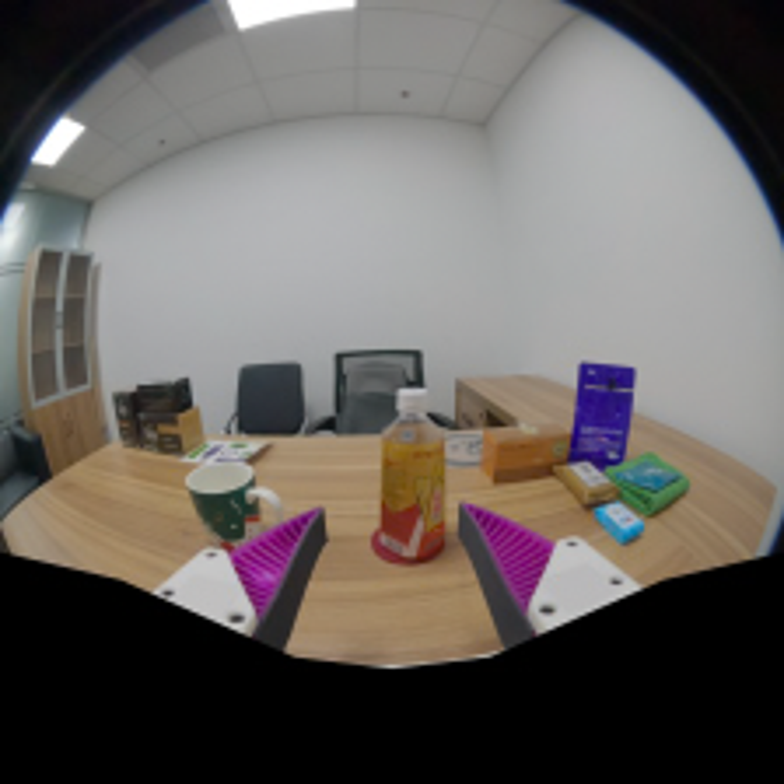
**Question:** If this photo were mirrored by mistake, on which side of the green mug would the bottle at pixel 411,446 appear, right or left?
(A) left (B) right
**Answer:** A

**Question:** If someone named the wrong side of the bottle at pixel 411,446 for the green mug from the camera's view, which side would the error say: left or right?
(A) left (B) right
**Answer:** B

